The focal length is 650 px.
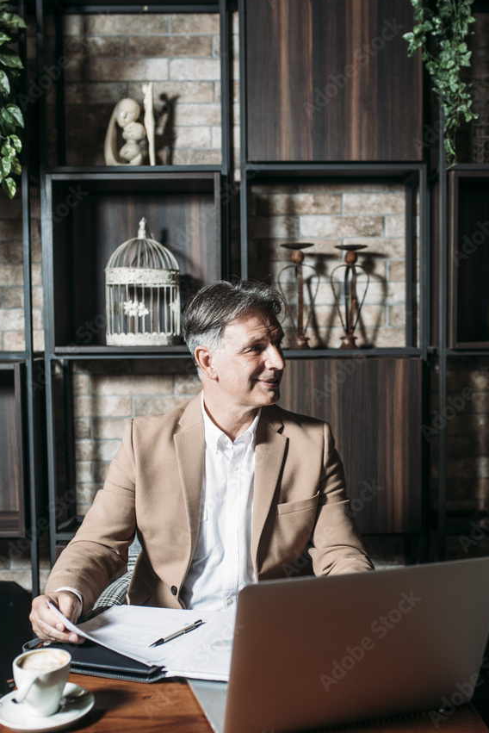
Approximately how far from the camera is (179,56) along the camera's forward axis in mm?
2645

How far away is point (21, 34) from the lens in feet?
7.86

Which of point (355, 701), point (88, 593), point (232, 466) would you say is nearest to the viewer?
point (355, 701)

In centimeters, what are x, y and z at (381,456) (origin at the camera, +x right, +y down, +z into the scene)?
(50, 33, 235)

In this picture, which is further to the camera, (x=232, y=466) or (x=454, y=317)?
(x=454, y=317)

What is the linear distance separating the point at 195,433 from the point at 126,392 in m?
1.14

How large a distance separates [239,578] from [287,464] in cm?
30

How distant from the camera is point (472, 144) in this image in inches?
103

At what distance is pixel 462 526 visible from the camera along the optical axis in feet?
8.67

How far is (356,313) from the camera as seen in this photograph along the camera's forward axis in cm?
256

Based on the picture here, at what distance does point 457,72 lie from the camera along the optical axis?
7.32ft

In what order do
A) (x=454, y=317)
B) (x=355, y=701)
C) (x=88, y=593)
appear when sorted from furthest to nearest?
(x=454, y=317) > (x=88, y=593) > (x=355, y=701)

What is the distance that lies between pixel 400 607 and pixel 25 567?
2.28 meters

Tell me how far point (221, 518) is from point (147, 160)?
1.62m

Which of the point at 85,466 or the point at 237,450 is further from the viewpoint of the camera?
the point at 85,466

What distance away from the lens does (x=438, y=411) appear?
2.70m

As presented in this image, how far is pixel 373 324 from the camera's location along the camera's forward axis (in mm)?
2672

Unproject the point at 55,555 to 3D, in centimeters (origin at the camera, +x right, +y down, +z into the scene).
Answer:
(-70, 69, 238)

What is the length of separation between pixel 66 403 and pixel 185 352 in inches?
24.4

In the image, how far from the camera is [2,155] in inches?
88.1

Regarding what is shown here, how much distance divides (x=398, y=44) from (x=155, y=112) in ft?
3.16

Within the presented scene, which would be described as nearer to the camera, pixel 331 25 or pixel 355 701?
pixel 355 701

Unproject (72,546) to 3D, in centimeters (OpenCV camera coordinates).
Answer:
(-39, 41, 148)
